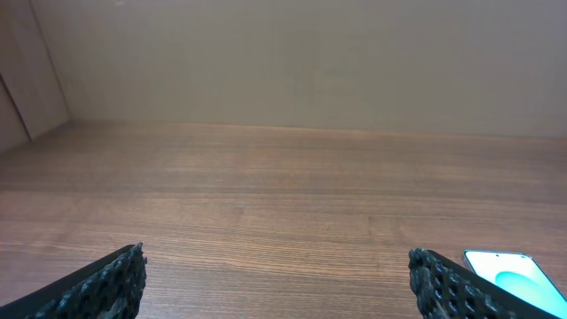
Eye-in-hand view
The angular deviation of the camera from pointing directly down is 60 degrees.
